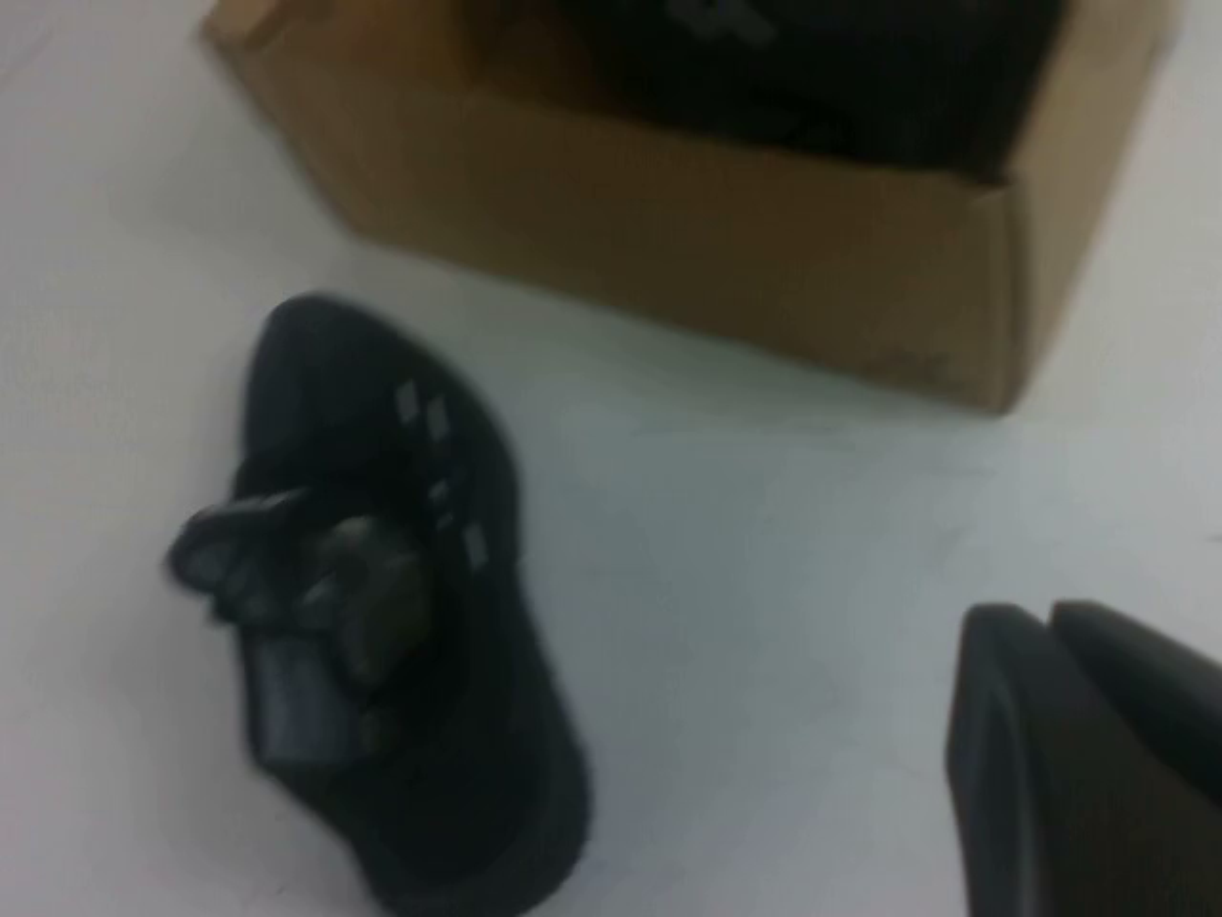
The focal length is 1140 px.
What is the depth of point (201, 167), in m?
0.644
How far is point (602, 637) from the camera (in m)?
0.422
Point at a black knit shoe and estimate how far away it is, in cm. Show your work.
Pixel: (340, 478)
Edges: (240, 645), (517, 580)
Size in the image = sqrt((517 - 240)**2 + (645 - 580)**2) = 285 px
Actual size ~ 9.8 cm
Distance from the camera = focal length * actual size / size in the image = 1140 * 9.8 / 285 = 39.2 cm
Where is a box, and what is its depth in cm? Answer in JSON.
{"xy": [871, 253], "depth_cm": 36.2}
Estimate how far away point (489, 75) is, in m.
0.573
